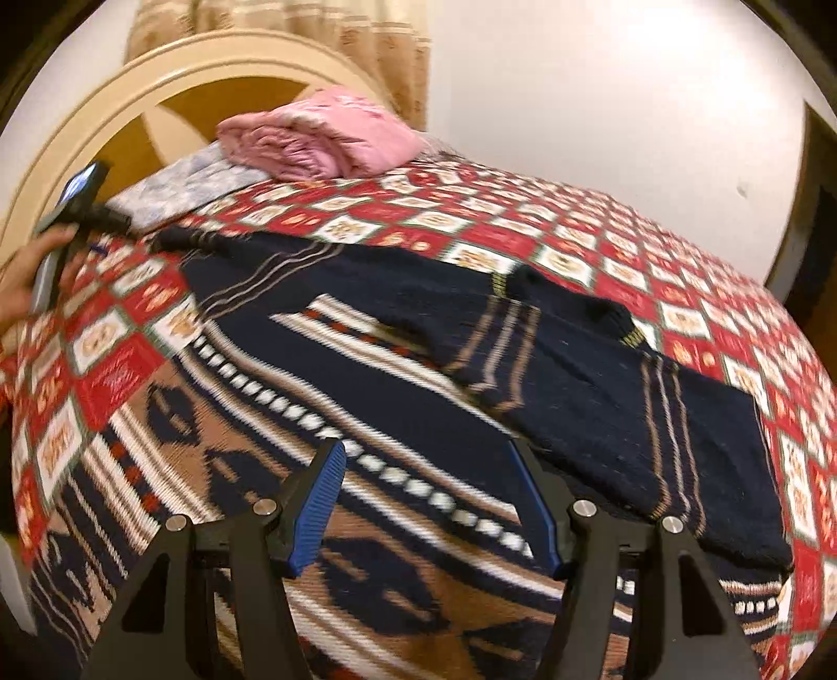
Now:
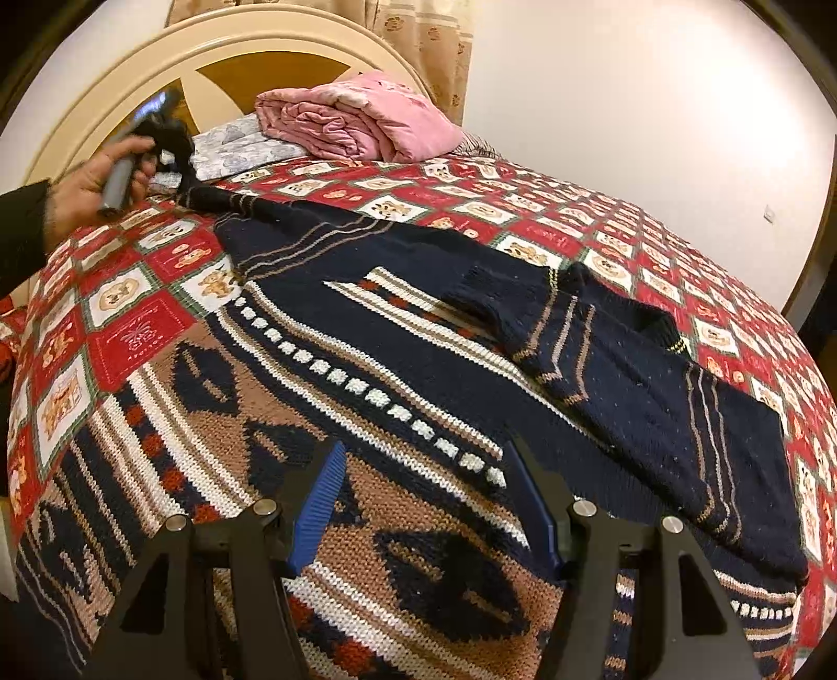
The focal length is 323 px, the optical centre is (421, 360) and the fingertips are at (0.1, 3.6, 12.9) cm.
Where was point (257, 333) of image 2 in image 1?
[213, 370]
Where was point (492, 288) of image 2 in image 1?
[426, 304]
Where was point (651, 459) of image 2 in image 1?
[591, 459]
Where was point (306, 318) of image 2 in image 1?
[254, 352]
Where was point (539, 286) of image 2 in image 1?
[477, 295]
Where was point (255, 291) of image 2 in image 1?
[213, 330]
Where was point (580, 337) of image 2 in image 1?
[519, 341]
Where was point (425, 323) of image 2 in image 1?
[362, 345]
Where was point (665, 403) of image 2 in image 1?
[614, 399]
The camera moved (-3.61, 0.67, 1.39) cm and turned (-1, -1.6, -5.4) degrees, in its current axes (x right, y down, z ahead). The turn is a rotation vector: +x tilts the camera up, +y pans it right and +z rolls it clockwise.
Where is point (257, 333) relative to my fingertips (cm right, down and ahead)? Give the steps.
Same point in image 1: (213, 370)
Lens distortion: too large to triangulate
Estimated depth ≈ 17.4 cm
Right of the camera ≈ -9.8 cm
Down from the camera ≈ -1.6 cm
Offset = (right, down, depth) - fingertips = (-9.8, -1.6, 17.4) - (0.1, 3.6, 12.9) = (-9.9, -5.2, 4.5) cm
Between the fingers? no
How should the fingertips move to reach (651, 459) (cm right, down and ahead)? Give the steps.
Same point in image 1: (591, 459)
Lens distortion: too large to triangulate
Estimated depth ≈ 14.8 cm
Right of the camera ≈ 13.5 cm
Down from the camera ≈ 5.8 cm
Offset = (right, down, depth) - fingertips = (13.5, 5.8, 14.8) - (0.1, 3.6, 12.9) = (13.4, 2.2, 1.9) cm
Between the fingers? no
